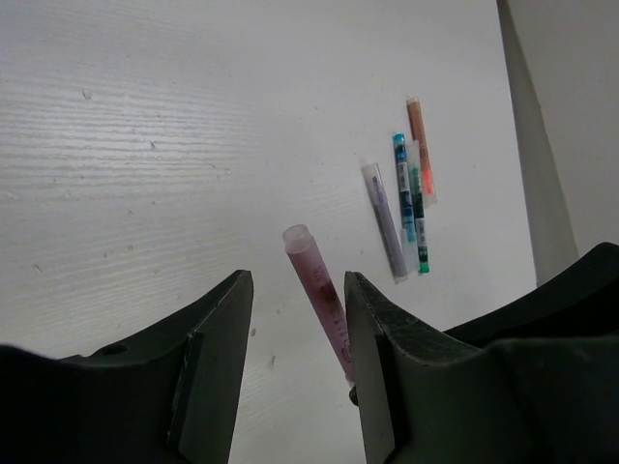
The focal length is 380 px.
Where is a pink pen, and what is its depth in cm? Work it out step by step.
Pixel: (302, 248)
Opposite edges: (314, 308), (337, 297)
Span in pixels = √((337 − 314)² + (308 − 297)²) = 25 px
Actual span ≈ 1.0 cm
Distance = focal length × actual span / span in pixels = 380 × 1.0 / 25 = 15.2 cm
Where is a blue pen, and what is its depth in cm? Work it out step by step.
Pixel: (407, 213)
Opposite edges: (398, 133), (410, 242)
Span in pixels = √((410 − 398)² + (242 − 133)²) = 110 px
Actual span ≈ 11.2 cm
Distance = focal length × actual span / span in pixels = 380 × 11.2 / 110 = 38.7 cm
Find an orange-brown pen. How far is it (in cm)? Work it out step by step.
Pixel: (413, 106)
Opposite edges: (412, 99), (430, 203)
Span in pixels = √((430 − 412)² + (203 − 99)²) = 106 px
Actual span ≈ 11.5 cm
Distance = focal length × actual span / span in pixels = 380 × 11.5 / 106 = 41.2 cm
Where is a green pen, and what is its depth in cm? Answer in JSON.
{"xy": [413, 168], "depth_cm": 40.4}
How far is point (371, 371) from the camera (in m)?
0.077
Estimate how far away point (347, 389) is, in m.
0.318
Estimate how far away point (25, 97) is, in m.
0.184
